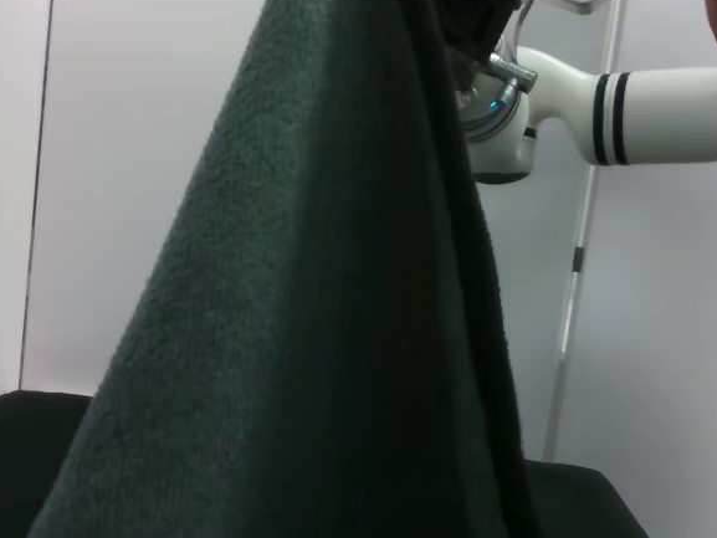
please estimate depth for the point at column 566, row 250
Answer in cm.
111.2 cm
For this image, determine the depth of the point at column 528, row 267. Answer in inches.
43.7 in
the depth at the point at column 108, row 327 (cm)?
76.1 cm
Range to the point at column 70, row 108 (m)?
0.731 m
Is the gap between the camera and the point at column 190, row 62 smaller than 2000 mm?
yes
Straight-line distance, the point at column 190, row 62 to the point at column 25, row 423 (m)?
0.364 m
